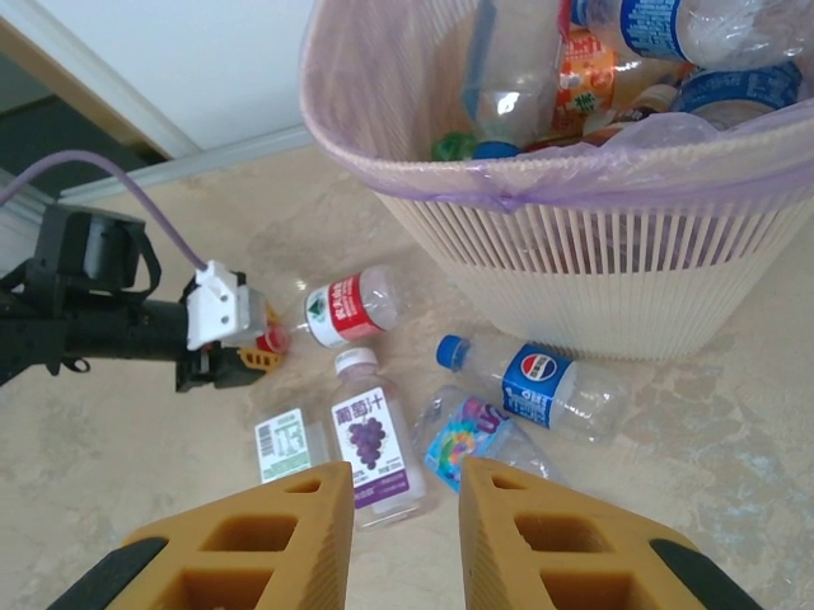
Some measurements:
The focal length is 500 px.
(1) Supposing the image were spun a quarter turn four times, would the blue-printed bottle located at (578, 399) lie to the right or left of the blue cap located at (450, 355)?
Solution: right
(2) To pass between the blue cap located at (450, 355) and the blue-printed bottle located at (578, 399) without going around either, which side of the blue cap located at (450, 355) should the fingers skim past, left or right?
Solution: right
